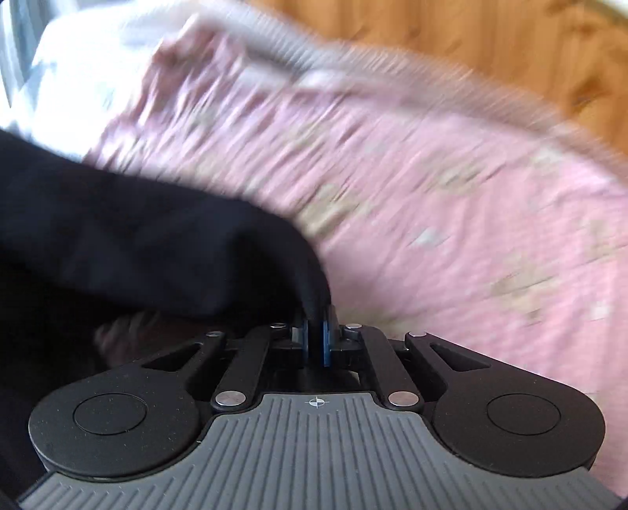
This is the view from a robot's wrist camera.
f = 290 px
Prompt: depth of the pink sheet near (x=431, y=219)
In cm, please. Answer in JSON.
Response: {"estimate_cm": 21.8}

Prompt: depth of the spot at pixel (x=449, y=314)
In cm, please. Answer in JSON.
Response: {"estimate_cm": 17.0}

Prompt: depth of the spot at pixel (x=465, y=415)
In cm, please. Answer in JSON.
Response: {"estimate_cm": 4.8}

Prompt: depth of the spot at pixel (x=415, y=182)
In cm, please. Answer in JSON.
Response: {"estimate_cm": 24.5}

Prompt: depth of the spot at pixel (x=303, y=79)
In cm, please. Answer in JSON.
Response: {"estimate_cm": 32.6}

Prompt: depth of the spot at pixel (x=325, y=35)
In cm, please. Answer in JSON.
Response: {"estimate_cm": 32.0}

